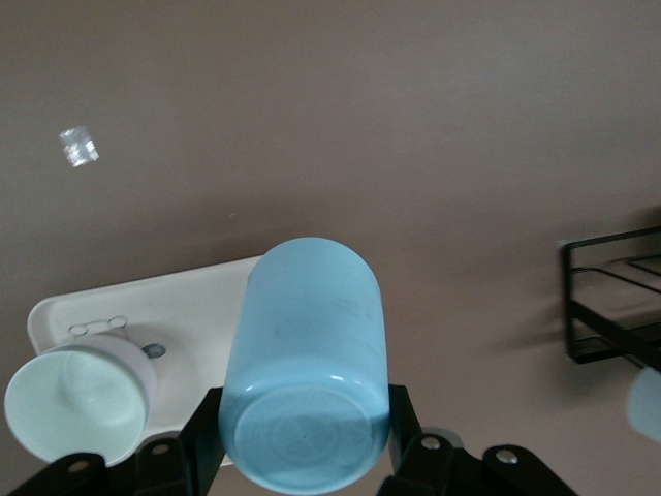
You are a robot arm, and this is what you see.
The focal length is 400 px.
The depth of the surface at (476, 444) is 45 cm.
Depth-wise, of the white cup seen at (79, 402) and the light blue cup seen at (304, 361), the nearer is the light blue cup.
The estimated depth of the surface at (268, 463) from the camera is 13 cm.
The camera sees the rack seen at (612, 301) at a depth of 41 cm.
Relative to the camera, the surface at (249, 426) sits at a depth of 13 cm.
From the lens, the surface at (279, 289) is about 16 cm away.
